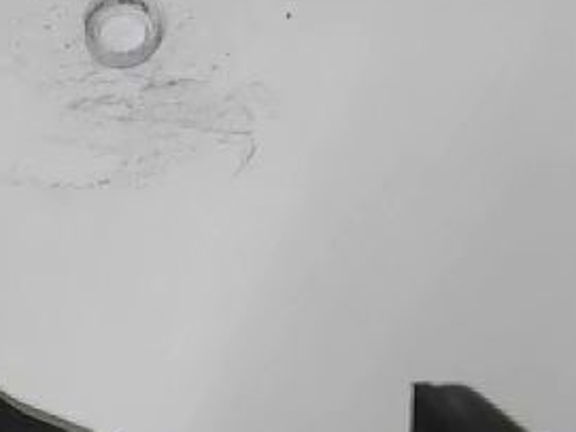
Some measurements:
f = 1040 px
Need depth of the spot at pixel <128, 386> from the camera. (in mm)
approx. 353 mm
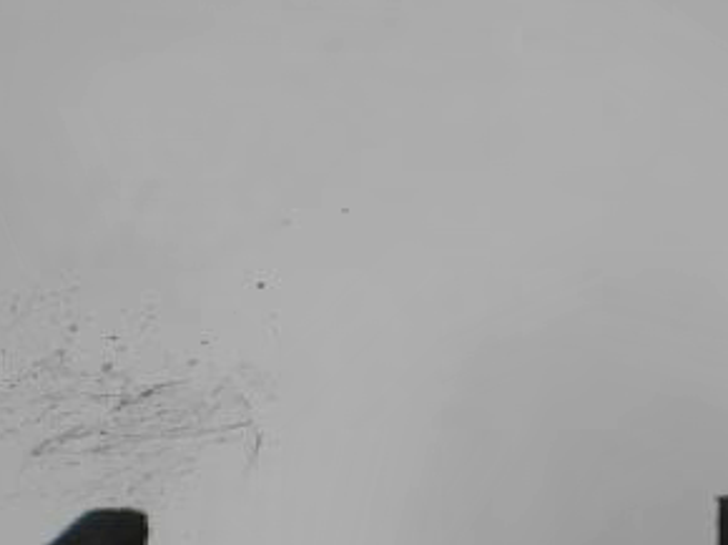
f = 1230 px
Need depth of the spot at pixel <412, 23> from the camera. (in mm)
approx. 519 mm
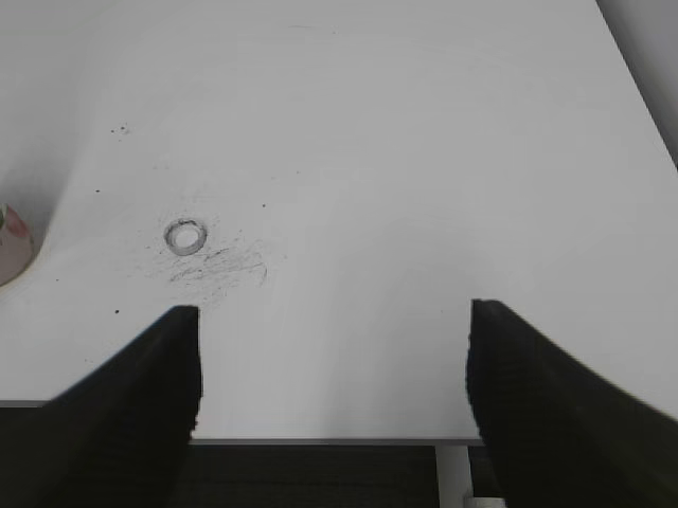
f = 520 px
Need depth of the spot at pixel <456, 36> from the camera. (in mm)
approx. 546 mm
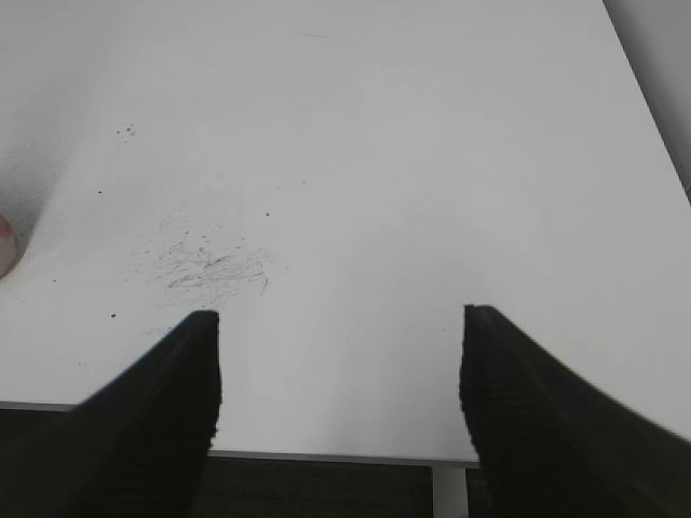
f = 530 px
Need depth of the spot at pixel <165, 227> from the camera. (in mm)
approx. 427 mm
